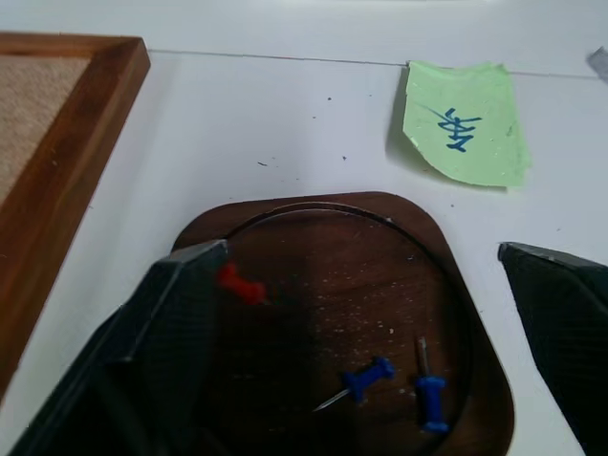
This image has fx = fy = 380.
Of the tray near column 457, row 287 and the surface at column 182, row 258, the more remote from the camera is the tray near column 457, row 287.
Measured point to point, the tray near column 457, row 287 and the surface at column 182, row 258 are 11.8 centimetres apart.
The distance between the lens and the surface at column 470, row 184 is 19.7 centimetres.
Looking through the camera, the surface at column 560, row 402 is about 7.3 centimetres away.
Looking through the camera, the surface at column 375, row 87 is about 24.8 centimetres away.
In terms of distance to the camera, between the surface at column 133, row 86 and the surface at column 68, row 168 the larger belongs to the surface at column 133, row 86.
